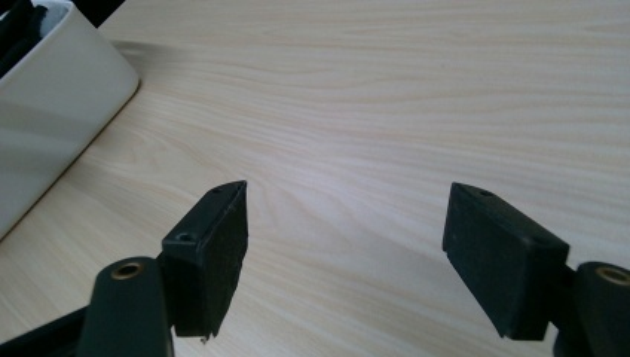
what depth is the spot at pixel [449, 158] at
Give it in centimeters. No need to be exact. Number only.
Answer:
20
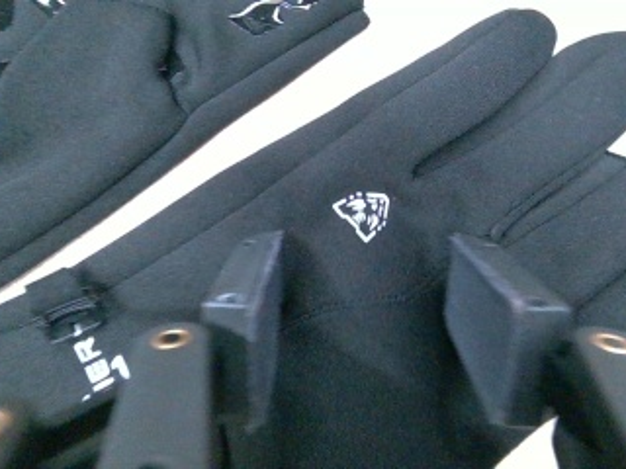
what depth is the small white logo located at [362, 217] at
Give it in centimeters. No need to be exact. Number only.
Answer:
9
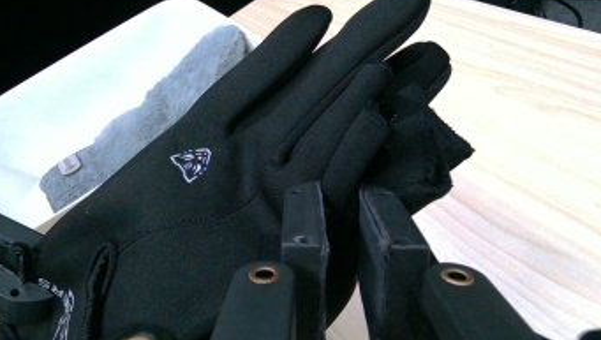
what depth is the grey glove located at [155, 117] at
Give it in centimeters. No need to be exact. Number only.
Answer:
33
